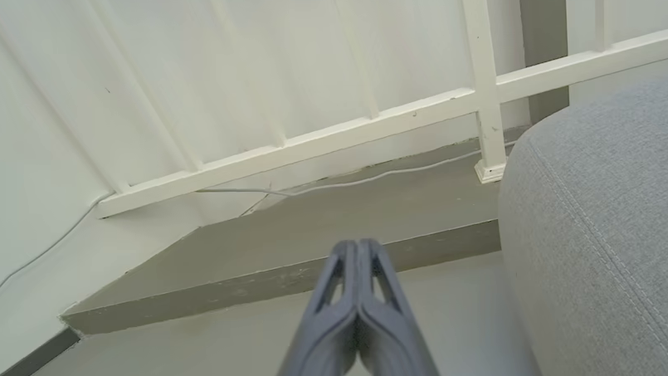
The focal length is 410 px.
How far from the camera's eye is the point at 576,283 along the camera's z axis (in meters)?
0.27

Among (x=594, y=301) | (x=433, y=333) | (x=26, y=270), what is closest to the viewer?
(x=594, y=301)

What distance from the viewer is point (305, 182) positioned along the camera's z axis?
1.03 metres

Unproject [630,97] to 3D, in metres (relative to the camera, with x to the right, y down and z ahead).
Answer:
(0.267, -0.081, 0.360)

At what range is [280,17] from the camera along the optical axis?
90.1 centimetres

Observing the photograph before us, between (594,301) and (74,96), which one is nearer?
(594,301)

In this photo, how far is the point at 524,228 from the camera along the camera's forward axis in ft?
1.22

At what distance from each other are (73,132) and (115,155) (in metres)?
0.09

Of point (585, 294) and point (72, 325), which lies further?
point (72, 325)

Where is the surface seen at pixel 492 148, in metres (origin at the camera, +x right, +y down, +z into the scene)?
(0.299, -0.072, 0.763)

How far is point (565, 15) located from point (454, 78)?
9.58 inches

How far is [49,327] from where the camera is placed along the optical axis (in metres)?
0.88

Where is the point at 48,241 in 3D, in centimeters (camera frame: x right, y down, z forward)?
(-60.8, 11.4, 85.3)

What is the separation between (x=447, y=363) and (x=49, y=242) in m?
0.84

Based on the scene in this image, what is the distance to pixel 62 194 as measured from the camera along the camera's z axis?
0.85 metres

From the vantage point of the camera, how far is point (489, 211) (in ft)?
2.32

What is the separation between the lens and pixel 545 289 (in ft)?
1.05

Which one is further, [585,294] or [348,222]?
[348,222]

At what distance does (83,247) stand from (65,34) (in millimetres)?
445

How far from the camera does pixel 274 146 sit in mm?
812

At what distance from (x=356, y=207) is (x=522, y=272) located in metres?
0.50

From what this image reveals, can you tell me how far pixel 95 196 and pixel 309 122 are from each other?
512 millimetres

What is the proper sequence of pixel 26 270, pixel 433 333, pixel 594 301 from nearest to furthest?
1. pixel 594 301
2. pixel 433 333
3. pixel 26 270
